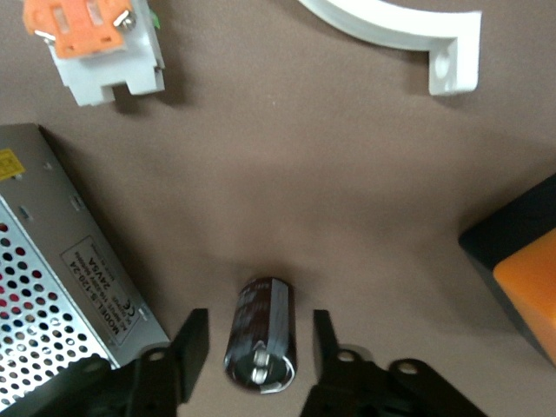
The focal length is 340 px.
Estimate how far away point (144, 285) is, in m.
0.171
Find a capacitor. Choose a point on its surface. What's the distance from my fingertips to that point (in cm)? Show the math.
Where the fingertips would meet: pixel (259, 339), depth ≈ 16.4 cm
Capacitor: pixel (261, 334), depth ≈ 13.1 cm
Ahead = object depth - fingertip depth = 13.1 - 16.4 = -3.3 cm
Right of the fingertips ≈ 0.3 cm
Down from the fingertips ≈ -1.4 cm
Distance = √(ahead² + right² + down²) = √((-3.3)² + 0.3² + (-1.4)²) = 3.6 cm
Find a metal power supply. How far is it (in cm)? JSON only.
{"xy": [52, 278], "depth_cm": 12.8}
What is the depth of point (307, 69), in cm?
14.0
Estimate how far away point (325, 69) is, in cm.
14.0
